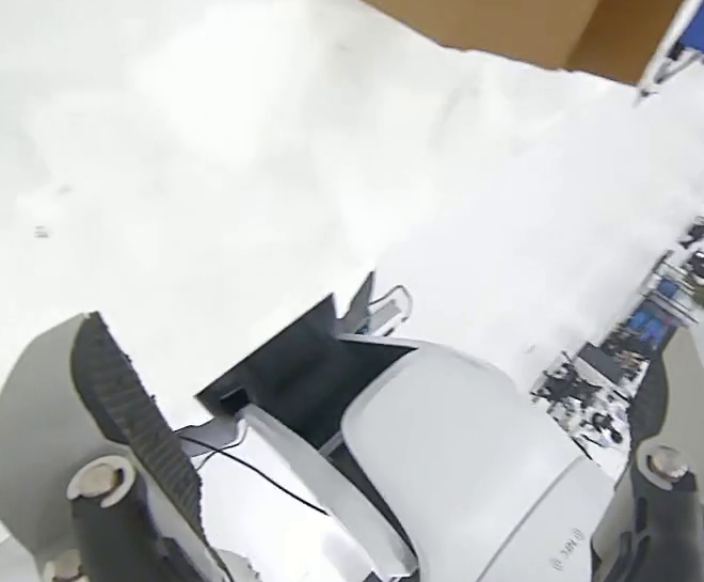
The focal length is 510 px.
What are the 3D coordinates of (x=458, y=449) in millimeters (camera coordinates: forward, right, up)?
(457, 97, -146)

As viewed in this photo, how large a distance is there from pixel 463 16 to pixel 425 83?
14.3cm

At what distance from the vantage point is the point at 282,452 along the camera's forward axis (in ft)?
2.164

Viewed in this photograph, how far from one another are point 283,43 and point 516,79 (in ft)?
0.667

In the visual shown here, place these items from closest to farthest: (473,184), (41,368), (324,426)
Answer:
1. (41,368)
2. (473,184)
3. (324,426)

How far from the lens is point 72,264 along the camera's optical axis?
0.708ft

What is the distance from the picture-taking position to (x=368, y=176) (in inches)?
12.20

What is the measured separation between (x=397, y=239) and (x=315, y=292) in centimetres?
7.5

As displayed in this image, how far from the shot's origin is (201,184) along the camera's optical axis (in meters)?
0.234

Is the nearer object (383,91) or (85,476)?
(85,476)

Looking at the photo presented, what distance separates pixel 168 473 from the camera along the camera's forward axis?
9.0 cm

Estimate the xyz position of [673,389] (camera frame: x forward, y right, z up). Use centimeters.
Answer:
(9.4, 6.5, -2.0)

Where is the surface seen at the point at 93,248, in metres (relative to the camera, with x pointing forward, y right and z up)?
(0.217, -0.102, 0.017)

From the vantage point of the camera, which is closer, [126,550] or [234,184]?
[126,550]

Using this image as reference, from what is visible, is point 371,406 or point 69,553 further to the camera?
point 371,406

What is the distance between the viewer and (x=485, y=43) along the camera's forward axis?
6.18 inches

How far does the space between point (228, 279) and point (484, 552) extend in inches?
12.37

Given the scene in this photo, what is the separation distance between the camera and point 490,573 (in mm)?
401

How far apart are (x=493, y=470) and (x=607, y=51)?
358 millimetres

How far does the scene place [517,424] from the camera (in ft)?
1.527

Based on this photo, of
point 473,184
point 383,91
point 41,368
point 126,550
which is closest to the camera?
point 126,550

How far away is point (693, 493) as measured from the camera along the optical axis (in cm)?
7.5

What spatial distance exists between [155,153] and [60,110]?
0.123ft
